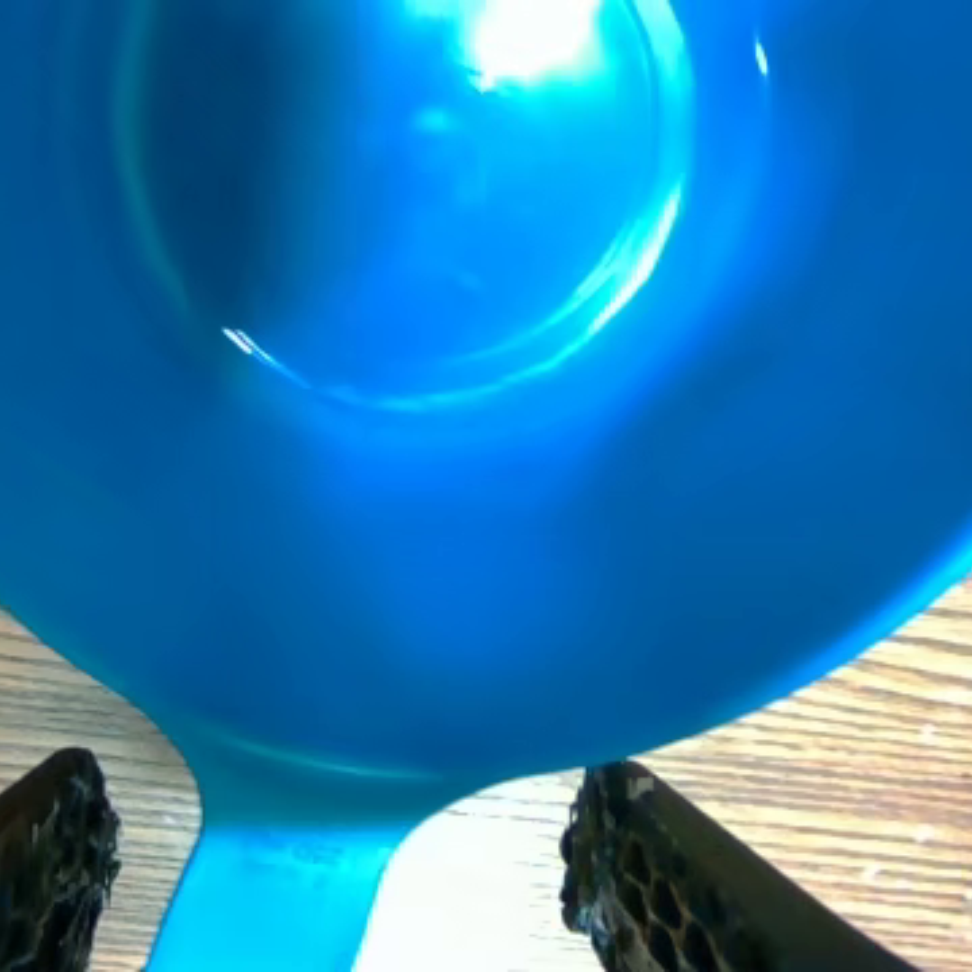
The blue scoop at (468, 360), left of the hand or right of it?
right
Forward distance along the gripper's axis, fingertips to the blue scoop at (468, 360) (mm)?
27 millimetres
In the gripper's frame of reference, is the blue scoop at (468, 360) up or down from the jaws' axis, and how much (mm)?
up 41 millimetres
